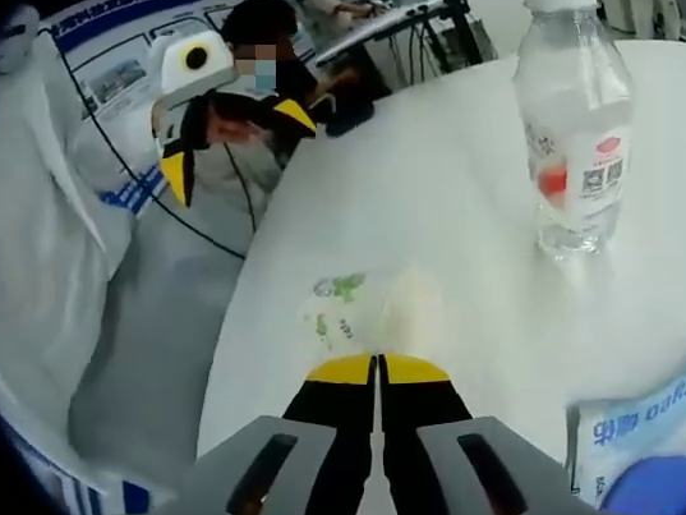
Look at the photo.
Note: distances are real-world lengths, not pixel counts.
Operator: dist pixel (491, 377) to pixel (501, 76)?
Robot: approx. 0.438 m
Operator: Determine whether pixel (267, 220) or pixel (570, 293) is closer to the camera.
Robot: pixel (570, 293)
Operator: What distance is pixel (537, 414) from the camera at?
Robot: approx. 0.102 m
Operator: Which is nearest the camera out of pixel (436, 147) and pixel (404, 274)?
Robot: pixel (404, 274)
